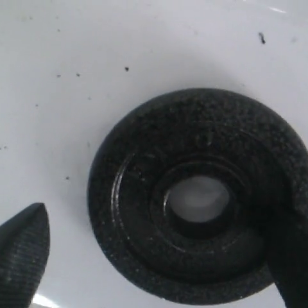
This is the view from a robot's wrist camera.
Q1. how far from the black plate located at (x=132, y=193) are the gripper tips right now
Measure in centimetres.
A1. 1.6 cm.

